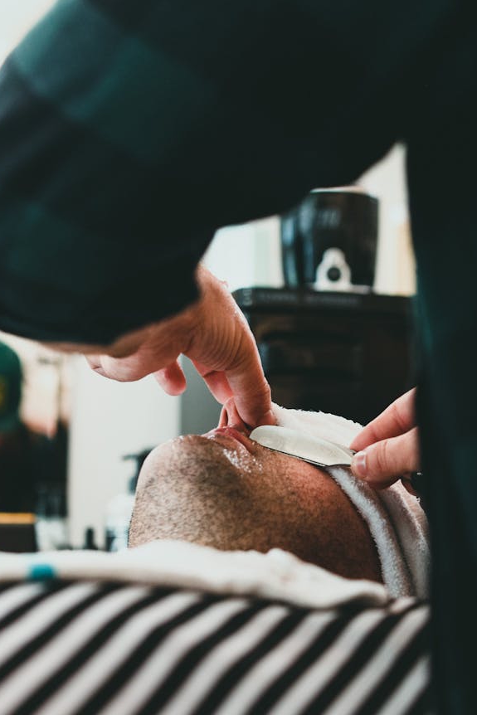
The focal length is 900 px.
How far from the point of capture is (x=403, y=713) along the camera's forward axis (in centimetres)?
58

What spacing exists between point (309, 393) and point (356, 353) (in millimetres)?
186

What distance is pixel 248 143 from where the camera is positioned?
51 cm

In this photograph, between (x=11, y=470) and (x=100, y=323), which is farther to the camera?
(x=11, y=470)

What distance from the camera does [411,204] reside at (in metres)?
0.54

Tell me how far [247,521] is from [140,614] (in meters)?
0.64

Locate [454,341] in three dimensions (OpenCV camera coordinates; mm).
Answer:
(121, -9, 507)

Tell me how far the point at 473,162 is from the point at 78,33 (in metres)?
0.24

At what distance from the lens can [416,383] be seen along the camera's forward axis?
57 cm

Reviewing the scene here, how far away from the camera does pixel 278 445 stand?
130 centimetres

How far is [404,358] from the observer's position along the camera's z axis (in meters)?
2.52

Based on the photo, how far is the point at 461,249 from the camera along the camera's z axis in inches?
19.9

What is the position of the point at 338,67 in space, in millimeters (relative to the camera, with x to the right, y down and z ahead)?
(55, -159, 489)

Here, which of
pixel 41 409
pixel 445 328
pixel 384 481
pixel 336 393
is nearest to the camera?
pixel 445 328

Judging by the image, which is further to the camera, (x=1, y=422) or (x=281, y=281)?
(x=281, y=281)

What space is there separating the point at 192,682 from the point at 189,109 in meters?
0.34

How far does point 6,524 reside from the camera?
7.76ft

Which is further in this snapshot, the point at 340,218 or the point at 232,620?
the point at 340,218

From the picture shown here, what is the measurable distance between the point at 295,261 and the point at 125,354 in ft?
5.93

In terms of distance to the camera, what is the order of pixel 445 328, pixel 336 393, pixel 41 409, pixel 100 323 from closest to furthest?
pixel 445 328
pixel 100 323
pixel 336 393
pixel 41 409

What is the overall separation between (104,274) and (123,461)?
8.32ft

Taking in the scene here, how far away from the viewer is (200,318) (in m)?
1.00

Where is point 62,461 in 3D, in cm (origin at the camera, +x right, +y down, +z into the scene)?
(-58, 34, 297)
